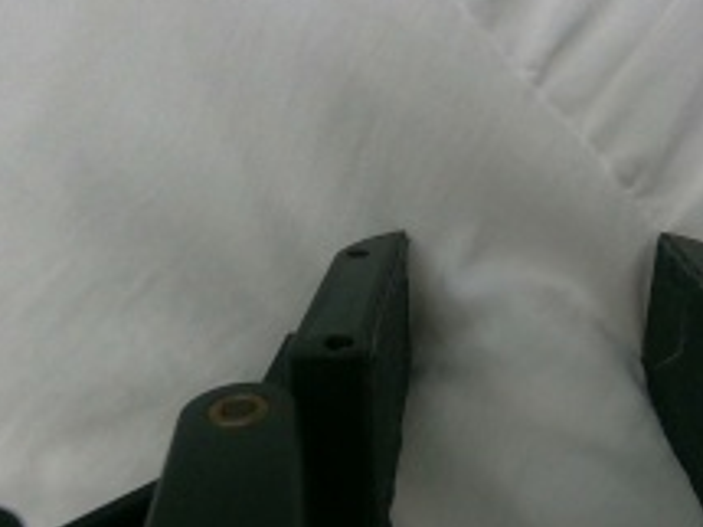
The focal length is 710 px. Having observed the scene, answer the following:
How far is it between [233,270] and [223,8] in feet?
0.20

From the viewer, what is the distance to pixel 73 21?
175 mm

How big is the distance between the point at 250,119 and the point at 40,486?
0.08 meters

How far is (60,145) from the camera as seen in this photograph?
0.541ft

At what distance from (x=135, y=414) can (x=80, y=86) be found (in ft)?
0.25

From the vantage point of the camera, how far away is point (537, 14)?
150mm

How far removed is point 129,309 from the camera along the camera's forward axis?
6.07 inches

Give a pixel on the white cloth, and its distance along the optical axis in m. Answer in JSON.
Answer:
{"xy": [96, 119], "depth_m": 0.165}

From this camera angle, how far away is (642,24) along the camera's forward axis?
14.4 cm

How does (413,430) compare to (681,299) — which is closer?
(681,299)

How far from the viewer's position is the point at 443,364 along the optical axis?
11.6 cm

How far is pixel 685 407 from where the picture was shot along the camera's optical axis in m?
0.09

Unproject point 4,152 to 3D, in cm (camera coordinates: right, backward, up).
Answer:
(-7.4, -16.7, 2.4)

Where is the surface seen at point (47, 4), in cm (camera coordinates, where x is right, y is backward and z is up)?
(-7.0, -17.7, 6.0)

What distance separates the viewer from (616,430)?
10.4cm

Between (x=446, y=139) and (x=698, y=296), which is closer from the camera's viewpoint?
(x=698, y=296)

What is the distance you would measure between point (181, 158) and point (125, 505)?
3.97 inches

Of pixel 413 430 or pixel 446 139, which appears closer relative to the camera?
pixel 413 430
